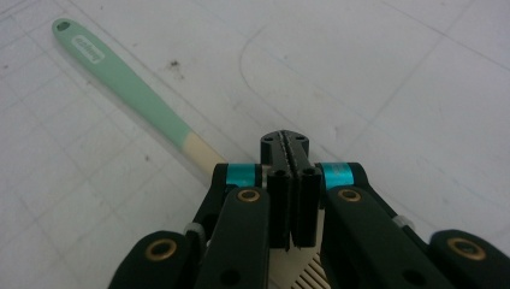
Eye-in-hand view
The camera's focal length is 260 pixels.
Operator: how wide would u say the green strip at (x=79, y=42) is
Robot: 1.3 cm
